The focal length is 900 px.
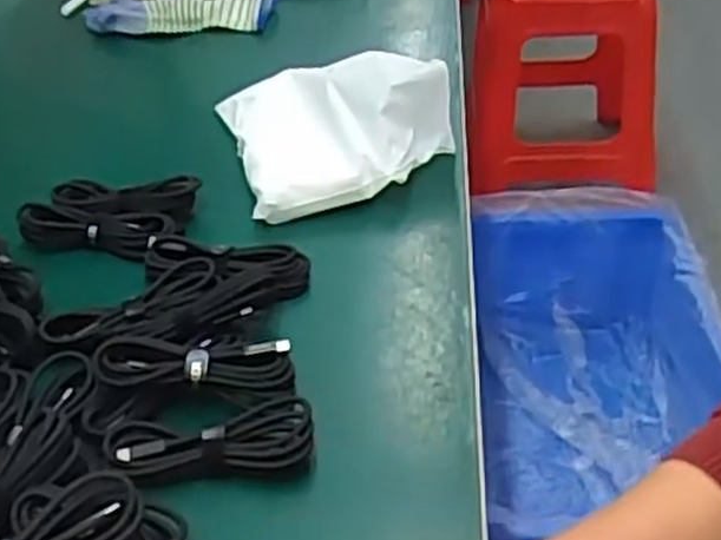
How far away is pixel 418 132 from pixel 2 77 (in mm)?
459

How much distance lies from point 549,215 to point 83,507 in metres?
1.203

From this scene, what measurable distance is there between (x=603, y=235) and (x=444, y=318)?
1048 mm

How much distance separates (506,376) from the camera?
154.1 cm

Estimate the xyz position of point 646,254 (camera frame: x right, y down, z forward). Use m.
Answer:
(0.505, -0.028, 1.587)

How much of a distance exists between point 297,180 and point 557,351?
104.7 cm

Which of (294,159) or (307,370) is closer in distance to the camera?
(307,370)

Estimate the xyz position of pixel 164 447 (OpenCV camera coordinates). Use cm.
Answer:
(-10.5, 9.5, 49.0)

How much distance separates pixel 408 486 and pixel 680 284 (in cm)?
96.0

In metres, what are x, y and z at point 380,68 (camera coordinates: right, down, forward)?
(0.016, -0.155, 0.694)

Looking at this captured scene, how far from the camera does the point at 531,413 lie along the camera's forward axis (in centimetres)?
147.3

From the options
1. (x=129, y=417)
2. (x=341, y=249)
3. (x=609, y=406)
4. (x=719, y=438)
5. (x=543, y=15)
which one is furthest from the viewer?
(x=543, y=15)

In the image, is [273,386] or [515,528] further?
[515,528]

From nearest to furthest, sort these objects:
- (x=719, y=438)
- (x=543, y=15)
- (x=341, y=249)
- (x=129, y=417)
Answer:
(x=719, y=438), (x=129, y=417), (x=341, y=249), (x=543, y=15)

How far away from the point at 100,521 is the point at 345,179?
32.1 cm

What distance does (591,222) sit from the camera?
1.541 meters

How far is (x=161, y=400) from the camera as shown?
0.511 meters

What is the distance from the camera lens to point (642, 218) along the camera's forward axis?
155.4 centimetres

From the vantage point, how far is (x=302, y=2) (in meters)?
0.982

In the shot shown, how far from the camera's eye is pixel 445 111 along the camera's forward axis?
27.81 inches

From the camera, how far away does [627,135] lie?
191.4 centimetres

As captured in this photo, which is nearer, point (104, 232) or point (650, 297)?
point (104, 232)

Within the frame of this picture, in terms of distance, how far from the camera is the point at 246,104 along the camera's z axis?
0.749m
